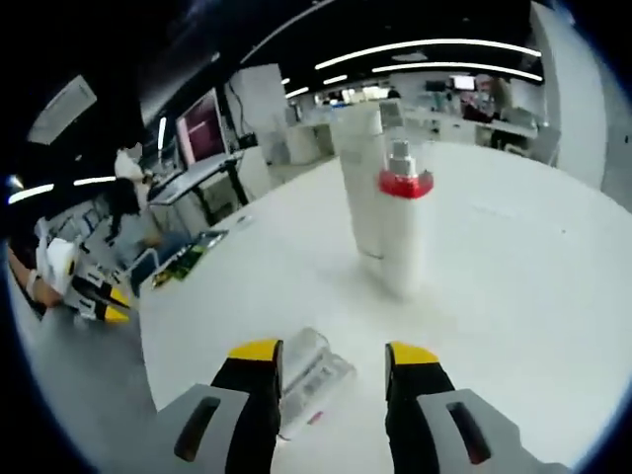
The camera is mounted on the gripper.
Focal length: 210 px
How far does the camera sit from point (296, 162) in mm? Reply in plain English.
3442 mm or so.
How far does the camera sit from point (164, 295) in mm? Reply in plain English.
300 mm or so.
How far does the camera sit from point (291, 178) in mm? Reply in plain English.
2993 mm or so.
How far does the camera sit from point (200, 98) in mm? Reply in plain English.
454 mm or so.
